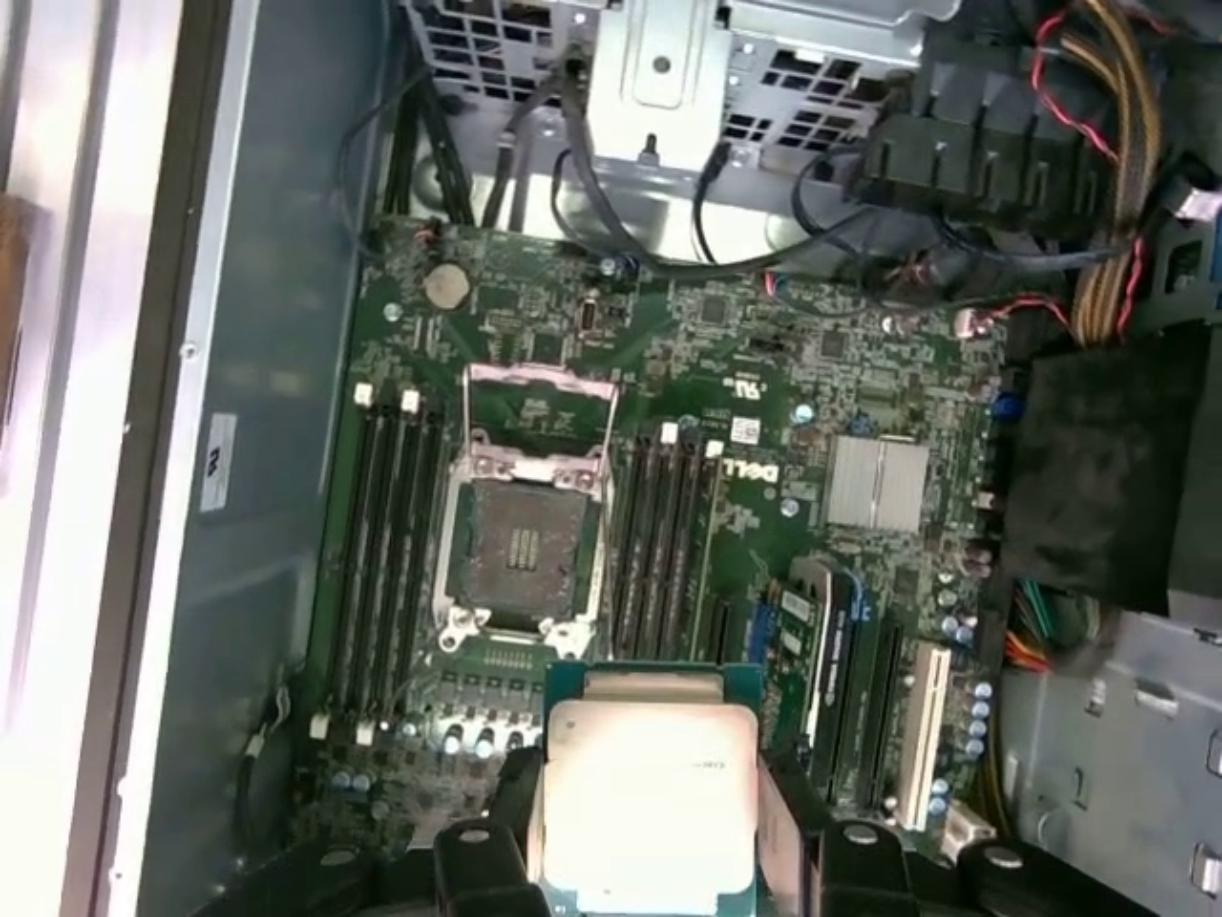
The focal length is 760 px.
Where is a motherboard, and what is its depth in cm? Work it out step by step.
Position in the image: (600, 459)
Endpoints: (327, 525), (979, 603)
Apparent size = sqrt((979 - 327)**2 + (603 - 525)**2) = 657 px
Physical size ~ 31.0 cm
Depth = focal length * physical size / apparent size = 760 * 31.0 / 657 = 35.9 cm
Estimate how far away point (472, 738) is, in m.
0.35
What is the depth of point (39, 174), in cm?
35.5
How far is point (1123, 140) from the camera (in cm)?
26.6
